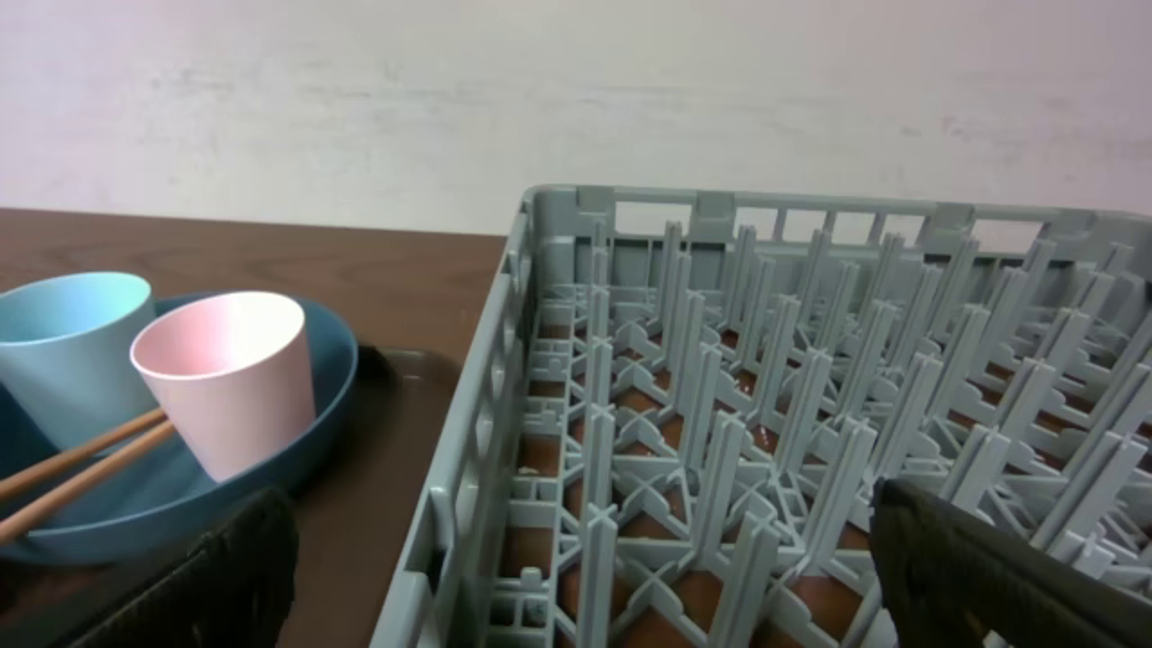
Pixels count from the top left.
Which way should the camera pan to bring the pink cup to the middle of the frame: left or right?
left
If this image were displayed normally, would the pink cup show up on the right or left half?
left
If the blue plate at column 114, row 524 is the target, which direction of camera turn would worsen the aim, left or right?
right
